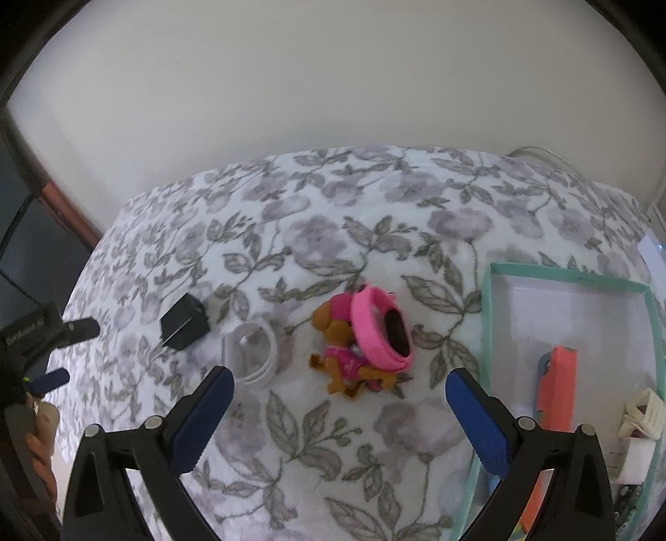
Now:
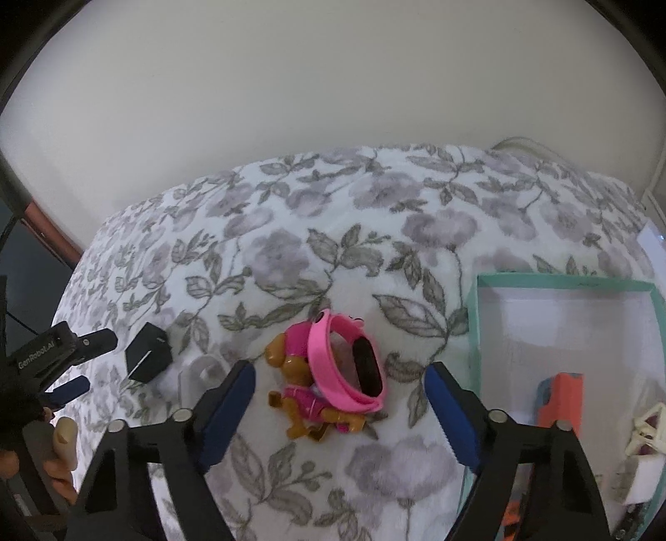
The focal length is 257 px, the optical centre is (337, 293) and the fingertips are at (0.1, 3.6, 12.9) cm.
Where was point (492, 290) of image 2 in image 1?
[502, 277]
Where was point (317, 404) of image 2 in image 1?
[356, 362]
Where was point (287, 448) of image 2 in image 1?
[322, 406]
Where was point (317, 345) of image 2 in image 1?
[360, 311]
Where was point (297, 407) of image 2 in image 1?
[338, 365]
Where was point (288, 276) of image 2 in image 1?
[326, 256]
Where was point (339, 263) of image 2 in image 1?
[373, 247]
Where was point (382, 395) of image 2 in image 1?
[410, 358]
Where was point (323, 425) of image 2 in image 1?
[357, 383]
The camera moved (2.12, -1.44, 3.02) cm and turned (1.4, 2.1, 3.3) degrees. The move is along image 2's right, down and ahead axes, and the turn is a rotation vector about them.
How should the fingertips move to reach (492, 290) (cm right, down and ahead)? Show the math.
In image 1: (502, 277)
Lens distortion: too large to triangulate
Depth ≈ 15.9 cm
Right of the camera ≈ 11.0 cm
Down from the camera ≈ -0.2 cm
Offset = (right, down, depth) - fingertips = (11.0, -0.2, 15.9) - (0.1, 3.6, 12.9) = (10.9, -3.8, 3.0) cm
Between the fingers? no
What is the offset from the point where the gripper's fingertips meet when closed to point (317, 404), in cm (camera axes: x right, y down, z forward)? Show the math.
In image 1: (356, 362)
Lens distortion: too large to triangulate
Depth ≈ 14.2 cm
Right of the camera ≈ -1.2 cm
Down from the camera ≈ 6.6 cm
Offset = (right, down, depth) - fingertips = (-1.2, 6.6, 14.2) - (0.1, 3.6, 12.9) = (-1.3, 3.0, 1.3) cm
Between the fingers? no
